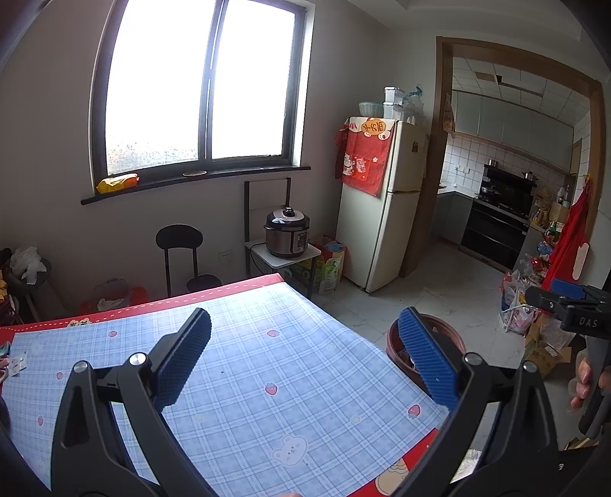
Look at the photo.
[request] With zero at the image's left edge, would a horizontal ruler reading at the pressure cooker exceed one at the cream refrigerator?
A: no
B: yes
[reply] A
[request] To move the view from the pressure cooker over to the cream refrigerator, should the frame pan right or left?
A: left
B: right
[reply] B
